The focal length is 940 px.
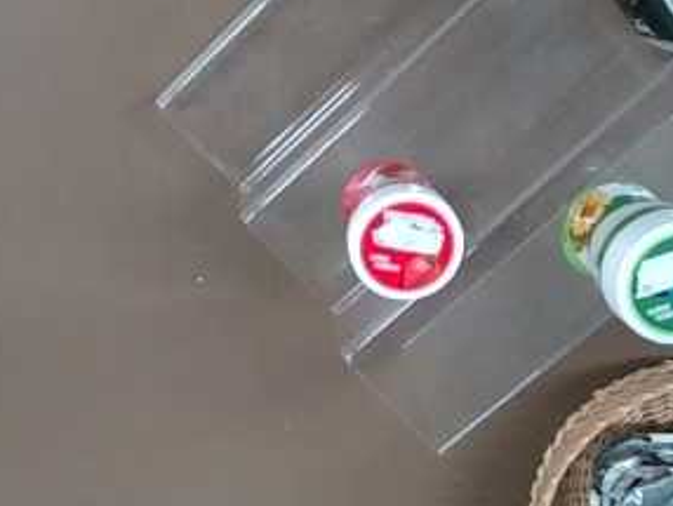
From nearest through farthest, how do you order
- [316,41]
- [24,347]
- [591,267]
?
[591,267] < [316,41] < [24,347]

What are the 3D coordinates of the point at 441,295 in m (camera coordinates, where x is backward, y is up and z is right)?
(-0.608, -0.027, 0.067)

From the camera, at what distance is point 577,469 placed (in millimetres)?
657

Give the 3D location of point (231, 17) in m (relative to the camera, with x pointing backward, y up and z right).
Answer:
(-0.568, 0.145, -0.065)

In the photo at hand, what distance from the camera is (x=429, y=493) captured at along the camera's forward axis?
677 mm

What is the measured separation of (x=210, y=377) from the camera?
0.640 m

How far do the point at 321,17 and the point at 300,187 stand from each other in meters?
0.105

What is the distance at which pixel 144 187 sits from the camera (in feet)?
1.965

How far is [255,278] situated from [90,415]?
153 millimetres

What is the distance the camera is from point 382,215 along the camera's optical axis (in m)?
0.397

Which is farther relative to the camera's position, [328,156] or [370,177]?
[328,156]

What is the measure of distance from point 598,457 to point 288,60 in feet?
1.088

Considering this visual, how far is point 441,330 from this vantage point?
61.3 centimetres

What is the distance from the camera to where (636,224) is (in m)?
0.393

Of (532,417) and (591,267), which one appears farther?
(532,417)

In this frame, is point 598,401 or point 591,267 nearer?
point 591,267

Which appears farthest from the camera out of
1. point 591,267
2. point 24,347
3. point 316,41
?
point 24,347

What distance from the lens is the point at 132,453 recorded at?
2.146 ft

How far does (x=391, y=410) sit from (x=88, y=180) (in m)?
0.260

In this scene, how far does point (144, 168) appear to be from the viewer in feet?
1.951

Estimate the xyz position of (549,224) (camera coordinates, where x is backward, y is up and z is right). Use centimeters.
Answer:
(-60.8, 1.8, 13.5)

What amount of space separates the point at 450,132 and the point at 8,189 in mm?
289

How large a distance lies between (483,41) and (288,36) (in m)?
0.121
